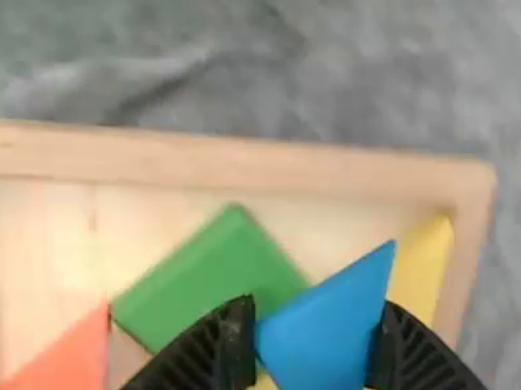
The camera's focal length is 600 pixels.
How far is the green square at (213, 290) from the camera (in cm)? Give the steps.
True span ≈ 3.8 cm
Endpoints: (145, 348), (273, 241)
Apparent span = √((273 - 145)² + (348 - 241)²) = 167 px
Depth = focal length · true span / apparent span = 600 · 3.8 / 167 = 13.7 cm
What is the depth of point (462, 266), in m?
0.165
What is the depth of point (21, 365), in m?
0.138
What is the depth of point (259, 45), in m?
0.133
